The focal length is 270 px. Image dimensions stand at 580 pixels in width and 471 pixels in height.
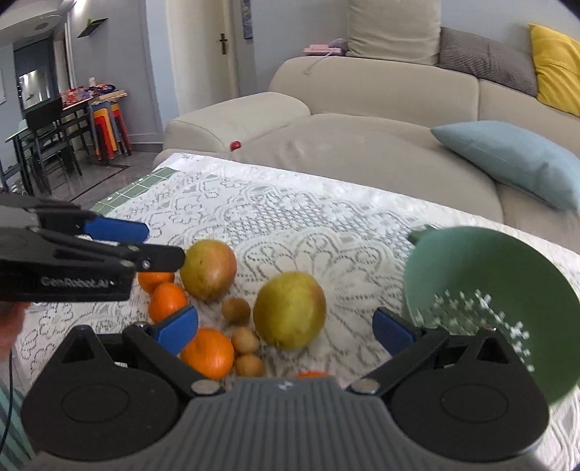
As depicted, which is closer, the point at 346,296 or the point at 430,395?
the point at 430,395

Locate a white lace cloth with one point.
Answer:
(290,217)

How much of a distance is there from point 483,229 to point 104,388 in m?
0.31

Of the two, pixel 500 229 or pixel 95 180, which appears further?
pixel 95 180

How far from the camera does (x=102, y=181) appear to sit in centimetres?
195.0

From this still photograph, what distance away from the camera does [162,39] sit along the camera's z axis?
1615 millimetres

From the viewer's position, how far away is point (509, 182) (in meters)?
0.48

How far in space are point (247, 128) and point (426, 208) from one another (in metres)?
0.65

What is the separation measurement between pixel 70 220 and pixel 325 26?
1.47 meters

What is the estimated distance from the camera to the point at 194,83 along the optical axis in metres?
2.19

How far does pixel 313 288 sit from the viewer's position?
22.2 centimetres

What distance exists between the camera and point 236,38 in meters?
2.25

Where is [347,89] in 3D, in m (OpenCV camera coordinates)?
(0.268, -0.685, 1.038)

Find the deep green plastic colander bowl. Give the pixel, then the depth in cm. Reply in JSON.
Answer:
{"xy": [486, 290], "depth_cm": 24.2}

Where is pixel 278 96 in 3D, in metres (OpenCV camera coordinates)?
(-0.036, -0.671, 1.100)

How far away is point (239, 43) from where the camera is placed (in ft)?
7.48

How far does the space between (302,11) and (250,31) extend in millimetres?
1481

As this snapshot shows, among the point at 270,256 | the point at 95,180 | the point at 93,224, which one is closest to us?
the point at 93,224

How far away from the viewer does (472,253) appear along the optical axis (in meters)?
0.24
